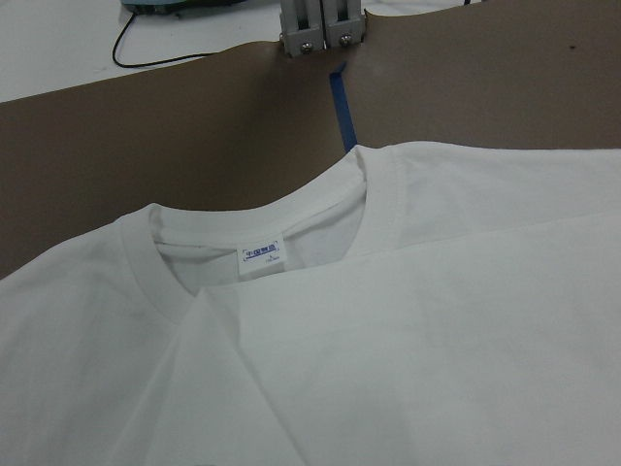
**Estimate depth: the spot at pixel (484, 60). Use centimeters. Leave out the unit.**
35.3

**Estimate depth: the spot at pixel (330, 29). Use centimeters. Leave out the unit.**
35.8

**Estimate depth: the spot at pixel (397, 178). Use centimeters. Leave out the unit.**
30.0

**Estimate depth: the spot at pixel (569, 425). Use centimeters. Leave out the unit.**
21.4

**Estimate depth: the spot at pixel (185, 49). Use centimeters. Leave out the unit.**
58.4

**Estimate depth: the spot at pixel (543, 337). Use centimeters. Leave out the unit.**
23.7

